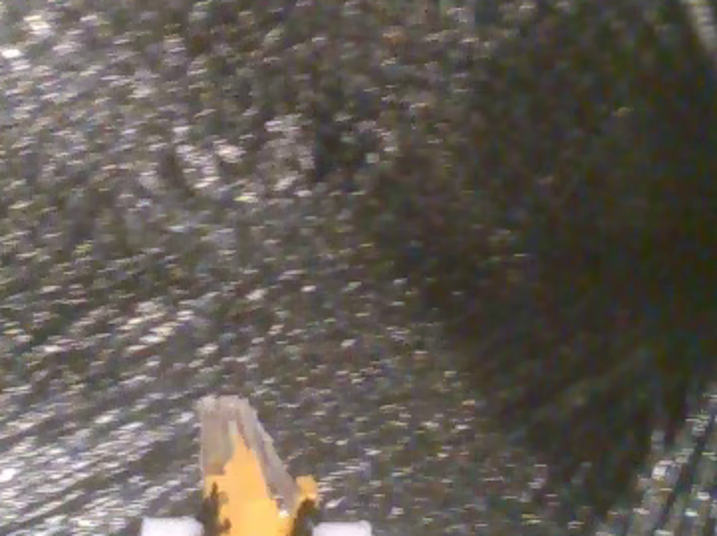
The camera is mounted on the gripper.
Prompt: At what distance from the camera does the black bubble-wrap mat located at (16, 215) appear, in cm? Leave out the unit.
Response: 28.0

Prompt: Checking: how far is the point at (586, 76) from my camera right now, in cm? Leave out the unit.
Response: 33.4

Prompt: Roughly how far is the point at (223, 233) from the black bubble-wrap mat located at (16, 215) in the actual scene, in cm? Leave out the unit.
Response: 5.1

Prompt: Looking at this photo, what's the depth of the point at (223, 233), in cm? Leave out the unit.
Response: 30.1

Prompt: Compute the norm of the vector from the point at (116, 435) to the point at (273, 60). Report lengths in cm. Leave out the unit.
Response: 10.1

